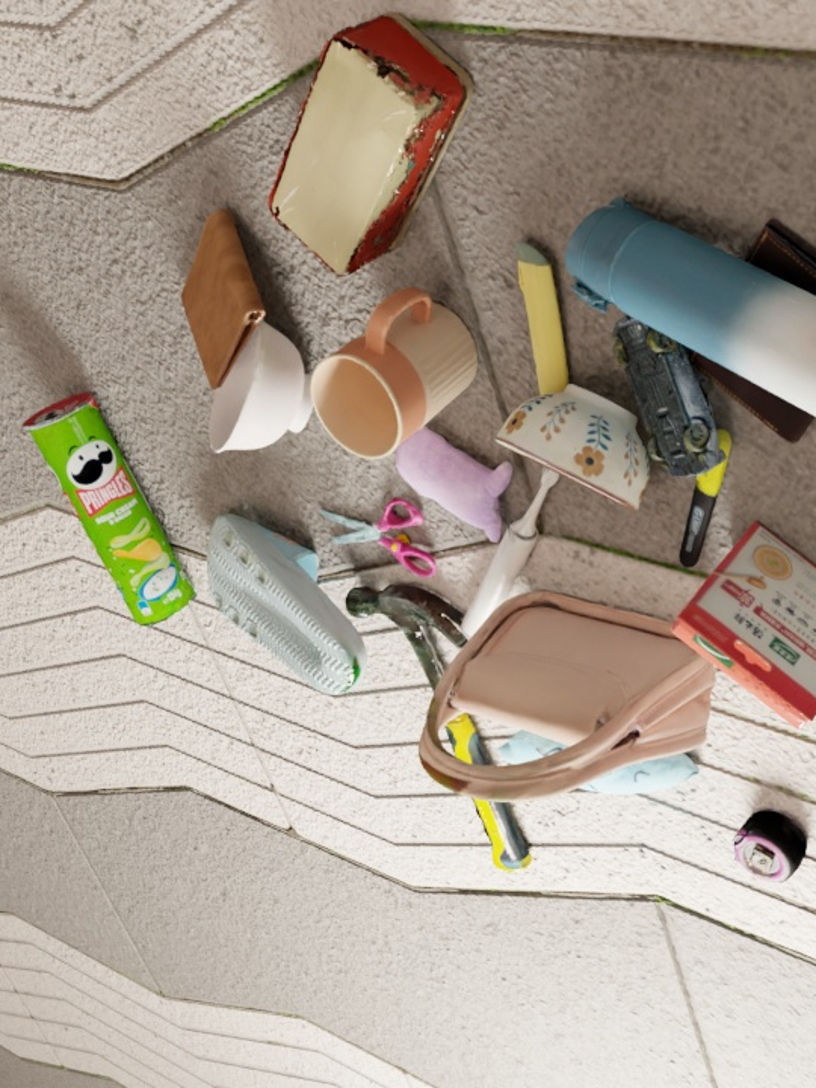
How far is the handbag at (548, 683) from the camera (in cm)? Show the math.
Edges: (431, 697), (712, 697)
Real size ≈ 21.1 cm
Size in the image = 712 - 431 = 281 px
Focal length ≈ 1390 px
Depth = focal length * real size / size in the image = 1390 * 21.1 / 281 = 104.4 cm
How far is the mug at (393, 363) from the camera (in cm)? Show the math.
Edges: (331, 436), (456, 314)
Real size ≈ 12.9 cm
Size in the image = sqrt((456 - 331)^2 + (436 - 314)^2) = 175 px
Depth = focal length * real size / size in the image = 1390 * 12.9 / 175 = 102.5 cm
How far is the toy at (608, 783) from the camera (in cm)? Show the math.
Edges: (495, 750), (691, 778)
Real size ≈ 16.4 cm
Size in the image = sqrt((691 - 495)^2 + (778 - 750)^2) = 198 px
Depth = focal length * real size / size in the image = 1390 * 16.4 / 198 = 115.1 cm
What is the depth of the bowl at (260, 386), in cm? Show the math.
Edges: (258, 319), (258, 450)
Real size ≈ 10.8 cm
Size in the image = 450 - 319 = 131 px
Depth = focal length * real size / size in the image = 1390 * 10.8 / 131 = 114.6 cm
